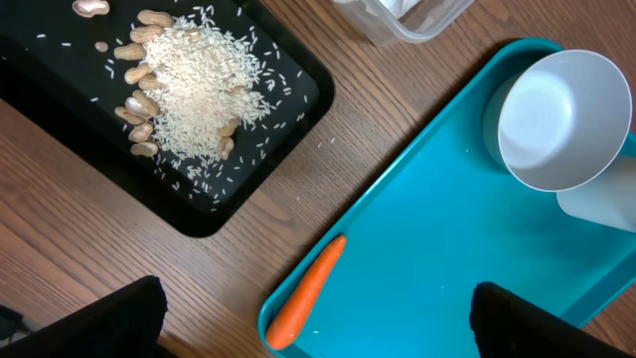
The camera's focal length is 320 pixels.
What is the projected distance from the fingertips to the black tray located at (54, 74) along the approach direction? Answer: 21.6 cm
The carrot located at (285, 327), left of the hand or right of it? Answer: left
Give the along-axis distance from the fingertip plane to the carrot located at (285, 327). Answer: 15.2 cm
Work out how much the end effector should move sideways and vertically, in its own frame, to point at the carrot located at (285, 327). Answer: left by 3.3 cm, down by 20.1 cm
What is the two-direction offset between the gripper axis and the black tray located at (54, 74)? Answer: left by 22.9 cm, up by 3.2 cm
